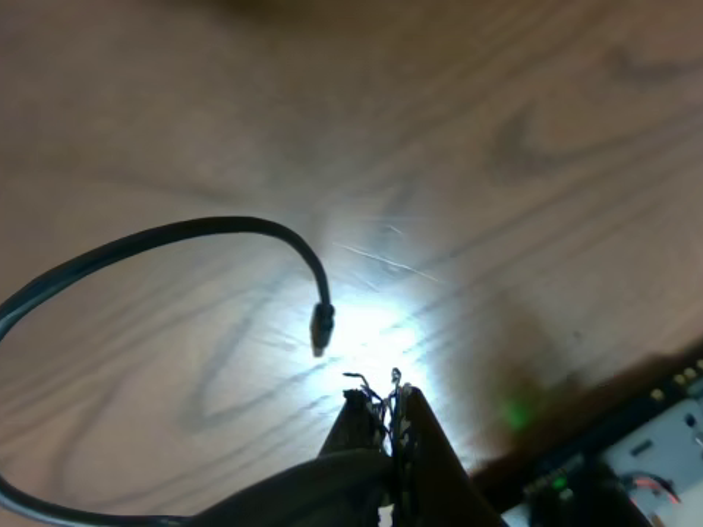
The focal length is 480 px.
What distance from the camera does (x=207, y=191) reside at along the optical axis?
24.8 centimetres

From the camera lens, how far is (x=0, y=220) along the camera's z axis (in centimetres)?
24.3

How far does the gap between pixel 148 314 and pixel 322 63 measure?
162 millimetres

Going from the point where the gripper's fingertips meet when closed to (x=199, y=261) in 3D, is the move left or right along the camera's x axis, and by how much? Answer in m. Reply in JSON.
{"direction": "left", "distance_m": 0.085}

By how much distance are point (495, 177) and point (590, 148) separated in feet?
0.188

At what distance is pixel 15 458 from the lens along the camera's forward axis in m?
0.282

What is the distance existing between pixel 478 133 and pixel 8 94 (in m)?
0.230

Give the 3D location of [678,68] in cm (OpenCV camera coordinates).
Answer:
(18.1, -10.8, 25.1)

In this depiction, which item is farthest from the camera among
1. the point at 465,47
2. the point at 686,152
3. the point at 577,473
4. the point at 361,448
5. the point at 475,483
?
the point at 475,483

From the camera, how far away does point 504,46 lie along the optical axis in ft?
0.787

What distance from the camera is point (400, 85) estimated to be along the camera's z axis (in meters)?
0.241

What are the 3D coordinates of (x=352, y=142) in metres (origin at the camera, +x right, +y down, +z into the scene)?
(0.001, -0.063, 0.247)

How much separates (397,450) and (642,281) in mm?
278

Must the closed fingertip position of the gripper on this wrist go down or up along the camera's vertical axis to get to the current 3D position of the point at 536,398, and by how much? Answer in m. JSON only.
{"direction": "down", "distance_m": 0.054}

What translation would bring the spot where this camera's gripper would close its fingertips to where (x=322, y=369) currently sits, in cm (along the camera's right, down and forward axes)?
(-2.1, 2.9, 18.9)

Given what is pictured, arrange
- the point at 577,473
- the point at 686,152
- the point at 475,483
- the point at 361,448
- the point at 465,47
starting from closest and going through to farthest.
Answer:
the point at 361,448 → the point at 465,47 → the point at 686,152 → the point at 577,473 → the point at 475,483

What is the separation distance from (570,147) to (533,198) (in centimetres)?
3.4

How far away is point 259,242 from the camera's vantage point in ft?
0.848

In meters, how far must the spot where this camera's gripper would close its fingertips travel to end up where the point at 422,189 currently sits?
0.183

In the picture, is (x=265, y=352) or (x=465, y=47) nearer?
(x=465, y=47)

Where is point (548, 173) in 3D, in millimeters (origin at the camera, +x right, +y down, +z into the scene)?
(111, -51, 262)

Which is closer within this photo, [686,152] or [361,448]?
[361,448]

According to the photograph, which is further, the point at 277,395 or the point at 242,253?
the point at 277,395

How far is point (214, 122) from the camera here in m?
0.239

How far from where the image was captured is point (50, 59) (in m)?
0.225

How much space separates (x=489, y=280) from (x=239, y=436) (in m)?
0.178

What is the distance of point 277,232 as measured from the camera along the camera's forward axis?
0.258 m
